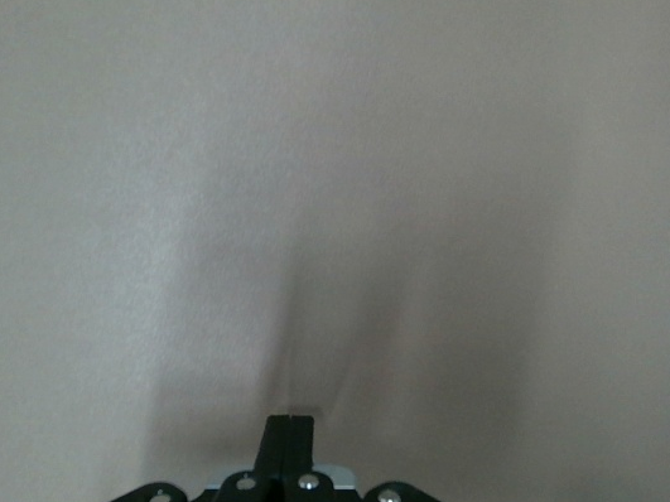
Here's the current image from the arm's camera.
**How far is the spot at pixel (184, 264) from me, looking through this camera?
1) 8.0 centimeters 2) 62.6 centimeters 3) 31.5 centimeters 4) 15.9 centimeters**
4)

**How far is the spot at pixel (280, 286) from me, looking through this camera?
1) 16.2 centimeters 2) 30.1 centimeters 3) 56.2 centimeters**
1)

**How far is the spot at pixel (335, 260) from me, looking through this camera?
1) 16.4 centimeters 2) 8.9 centimeters**
1)

**How far is the spot at pixel (329, 86) from me, looking through this camera?
1) 24.2 centimeters 2) 34.9 centimeters 3) 50.3 centimeters 4) 16.8 centimeters**
4)

**How far is the spot at pixel (605, 5) from me, looking through this camera?
1) 18.0 centimeters 2) 8.8 centimeters**
1)

